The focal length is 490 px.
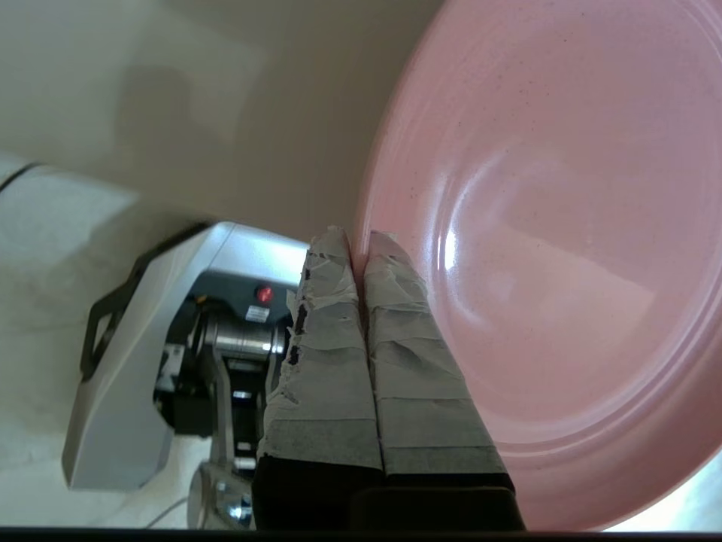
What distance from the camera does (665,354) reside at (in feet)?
0.683

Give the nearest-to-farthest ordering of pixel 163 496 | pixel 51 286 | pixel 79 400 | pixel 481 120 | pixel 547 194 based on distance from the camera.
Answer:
pixel 481 120 < pixel 547 194 < pixel 79 400 < pixel 51 286 < pixel 163 496

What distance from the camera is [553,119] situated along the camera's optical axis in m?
0.169

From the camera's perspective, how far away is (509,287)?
0.182m

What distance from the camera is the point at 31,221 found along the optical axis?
0.914 meters

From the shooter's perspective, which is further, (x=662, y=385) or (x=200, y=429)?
(x=200, y=429)

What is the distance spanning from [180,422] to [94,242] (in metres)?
0.435

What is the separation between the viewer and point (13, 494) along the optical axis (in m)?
1.055

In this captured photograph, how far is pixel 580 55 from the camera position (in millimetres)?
163

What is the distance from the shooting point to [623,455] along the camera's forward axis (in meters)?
0.195

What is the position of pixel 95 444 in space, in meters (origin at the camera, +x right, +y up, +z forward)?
(-0.489, -0.319, 0.849)

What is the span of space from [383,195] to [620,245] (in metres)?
0.106

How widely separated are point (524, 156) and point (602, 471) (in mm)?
122

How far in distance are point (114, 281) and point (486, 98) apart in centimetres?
103.2

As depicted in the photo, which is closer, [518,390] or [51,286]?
[518,390]

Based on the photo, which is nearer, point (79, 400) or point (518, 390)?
point (518, 390)

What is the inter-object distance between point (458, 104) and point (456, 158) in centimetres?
1.6

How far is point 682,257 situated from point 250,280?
75.5 cm

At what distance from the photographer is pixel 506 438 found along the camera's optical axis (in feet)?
0.615

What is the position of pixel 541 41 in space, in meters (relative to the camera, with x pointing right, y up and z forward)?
(0.055, 0.070, 0.156)

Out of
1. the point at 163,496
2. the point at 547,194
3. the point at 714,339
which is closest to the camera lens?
the point at 547,194

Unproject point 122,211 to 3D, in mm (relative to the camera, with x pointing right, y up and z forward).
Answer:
(-498, 123, 976)

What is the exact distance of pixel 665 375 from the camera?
207 mm
